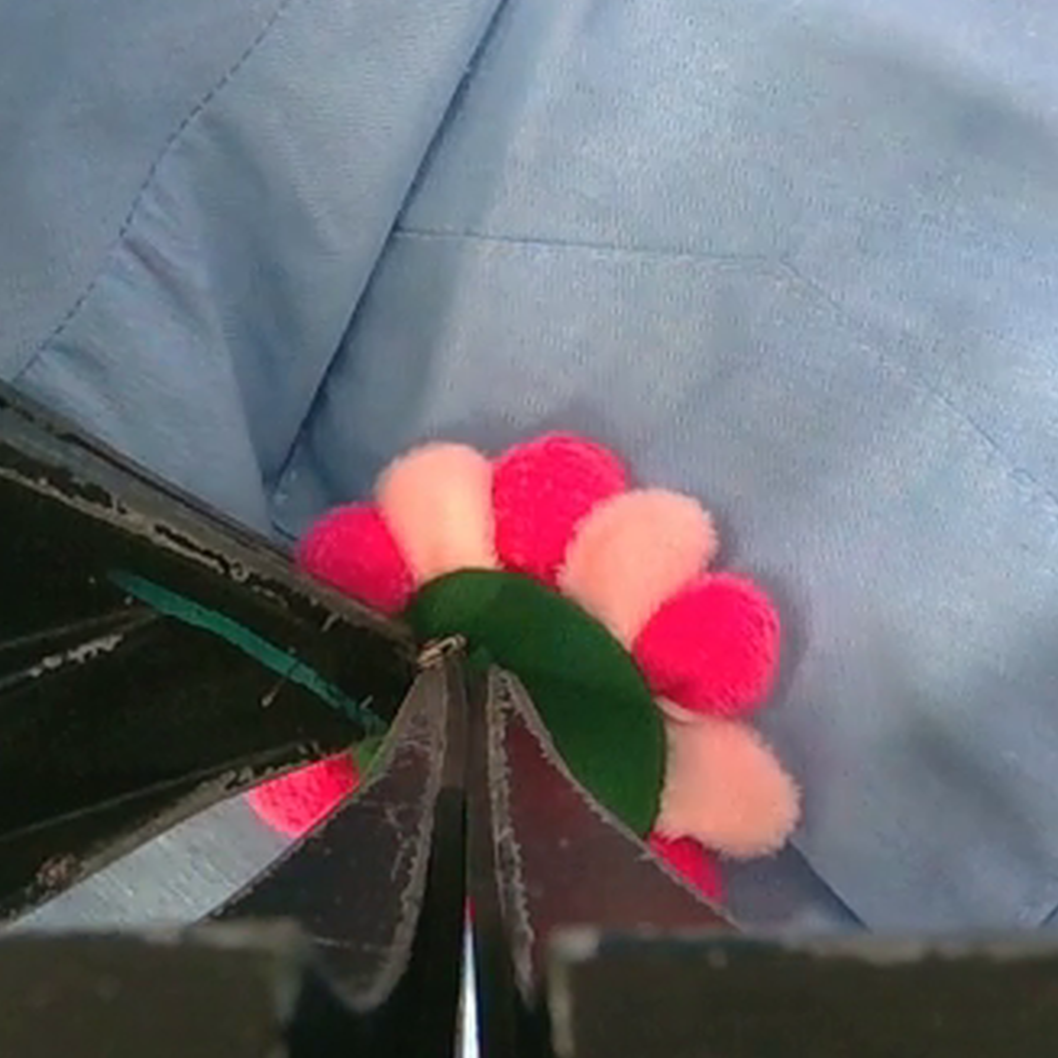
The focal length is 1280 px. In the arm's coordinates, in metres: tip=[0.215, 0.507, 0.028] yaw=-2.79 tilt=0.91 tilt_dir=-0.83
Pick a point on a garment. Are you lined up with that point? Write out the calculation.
Garment: at (981, 156)
Going straight down, the gripper lands at: (507, 682)
Error right in the picture ≈ 0.055 m
Error up in the picture ≈ 0.059 m
Picture right, in the arm's axes = (cos(yaw), sin(yaw)) = (cos(-2.79), sin(-2.79)) = (-0.939, -0.344)
Picture up, in the arm's axes = (-sin(yaw), cos(yaw)) = (0.344, -0.939)
Move = error right * picture right + error up * picture up = 0.055 * (-0.939, -0.344) + 0.059 * (0.344, -0.939) = (-0.031, -0.074) m
Target = tip + move = (0.215, 0.507) + (-0.031, -0.074) = (0.184, 0.433) m
Length of the move = sqrt((-0.031)^2 + (-0.074)^2) = 0.080 m
Lined up (within 0.02 m)? 0.080 >= 0.02, so no
